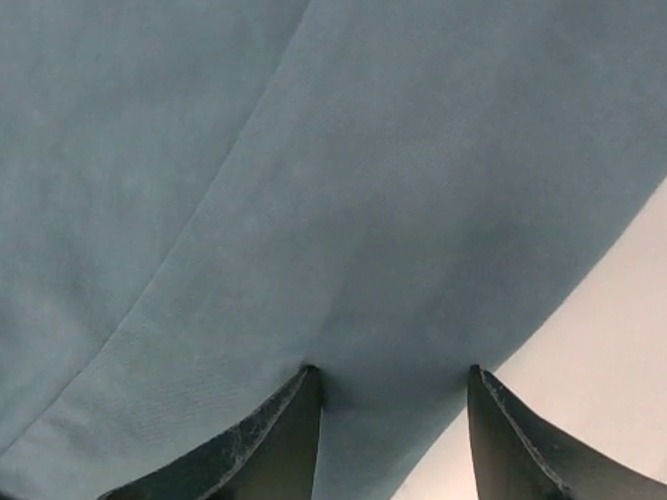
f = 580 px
Q1. whats the distance gripper tips -> the blue-grey cloth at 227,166
A1. 2.6 inches away.

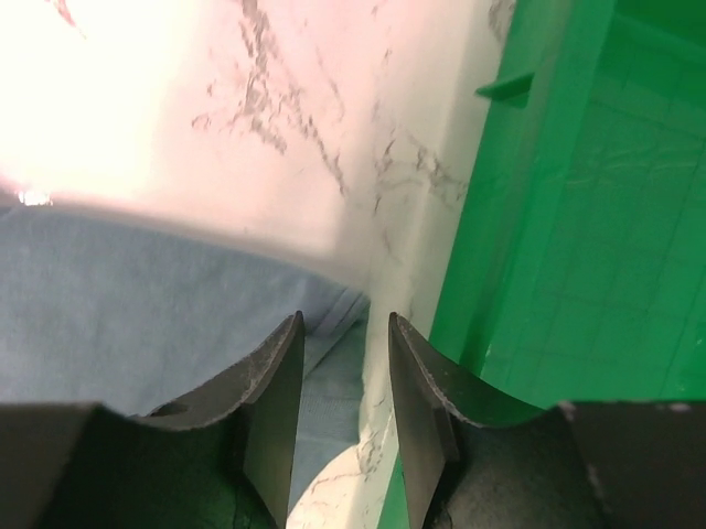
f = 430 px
Q2. whats the distance gripper tips -> the green tray at 571,298
A2. 4.4 inches away.

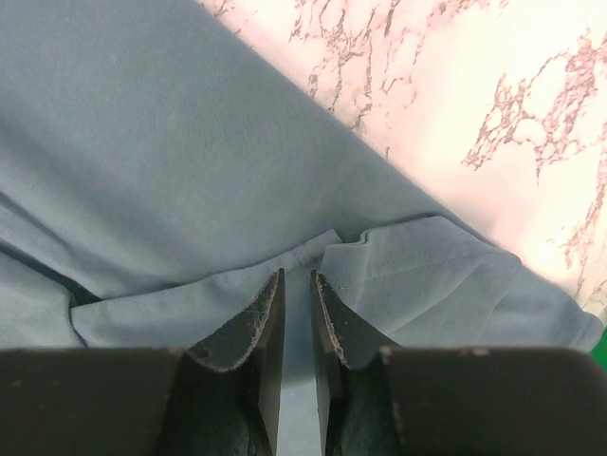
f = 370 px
Q3. whats the distance gripper tips -> the blue-grey cloth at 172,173
A3. 2.7 inches away.

